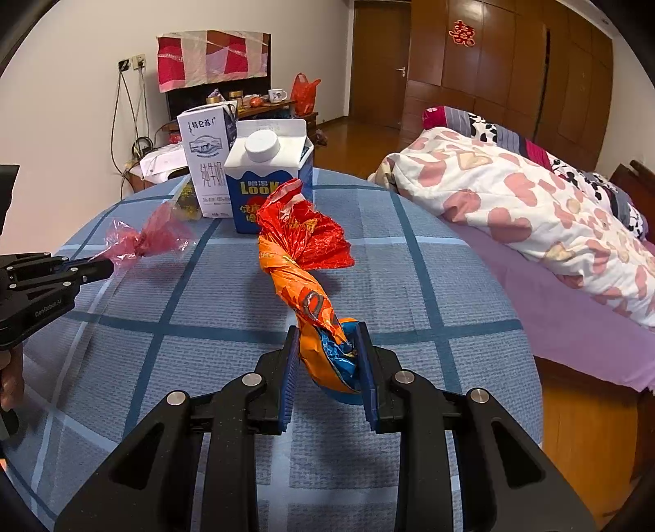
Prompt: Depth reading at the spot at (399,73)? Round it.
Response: The spot at (399,73) sits about 102 in away.

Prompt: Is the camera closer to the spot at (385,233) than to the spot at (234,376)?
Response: No

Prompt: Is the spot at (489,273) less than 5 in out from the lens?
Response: No

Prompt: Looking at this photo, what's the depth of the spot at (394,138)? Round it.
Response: It's roughly 114 in from the lens.

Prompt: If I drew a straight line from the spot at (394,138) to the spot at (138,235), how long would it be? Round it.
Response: They're about 132 in apart.

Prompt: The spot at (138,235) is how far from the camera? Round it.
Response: The depth is 7 in.

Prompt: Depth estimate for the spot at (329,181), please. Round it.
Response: I'd say 13 in.

